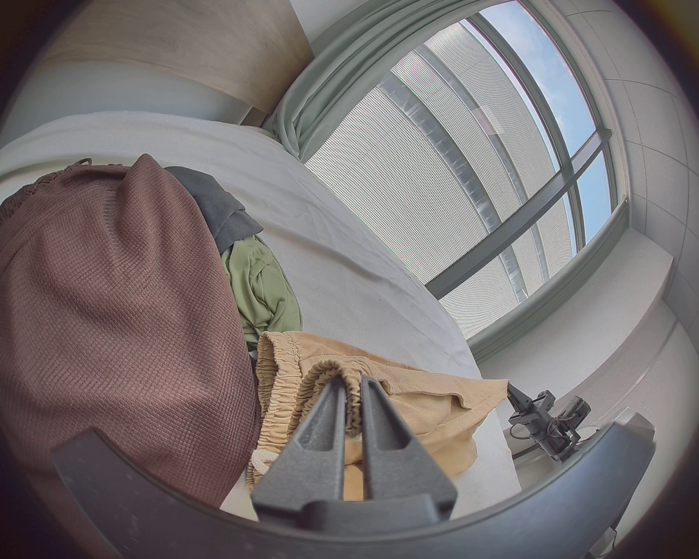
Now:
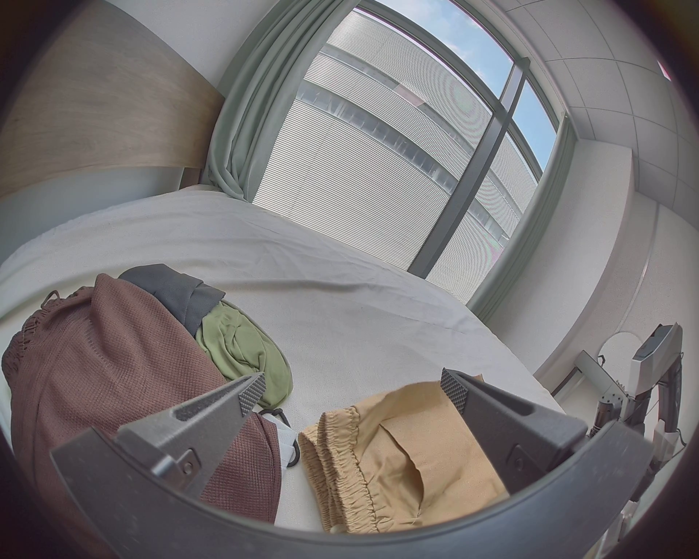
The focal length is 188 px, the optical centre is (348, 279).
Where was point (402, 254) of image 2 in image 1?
[423, 269]
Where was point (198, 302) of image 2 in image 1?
[236, 224]
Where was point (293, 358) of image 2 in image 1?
[306, 319]
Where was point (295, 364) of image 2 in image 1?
[306, 325]
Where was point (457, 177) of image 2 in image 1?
[501, 218]
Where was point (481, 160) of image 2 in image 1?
[531, 211]
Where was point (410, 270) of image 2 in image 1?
[427, 286]
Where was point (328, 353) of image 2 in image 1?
[339, 329]
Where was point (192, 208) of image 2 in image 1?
[249, 145]
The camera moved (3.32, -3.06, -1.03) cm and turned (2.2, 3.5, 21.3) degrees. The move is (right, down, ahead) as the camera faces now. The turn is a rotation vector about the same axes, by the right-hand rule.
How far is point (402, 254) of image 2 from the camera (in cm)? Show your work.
Match in image 1: (423, 269)
Lens distortion: small
With the camera's turn undone = (423, 269) rotated by (-2.2, -3.5, -21.3) degrees = (403, 252)
Shift in y = 252 − 254 = -2 px, too small to triangulate
Depth ≈ 145.9 cm
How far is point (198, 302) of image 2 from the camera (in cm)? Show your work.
Match in image 1: (236, 224)
Lens distortion: too large to triangulate
Depth ≈ 19.2 cm
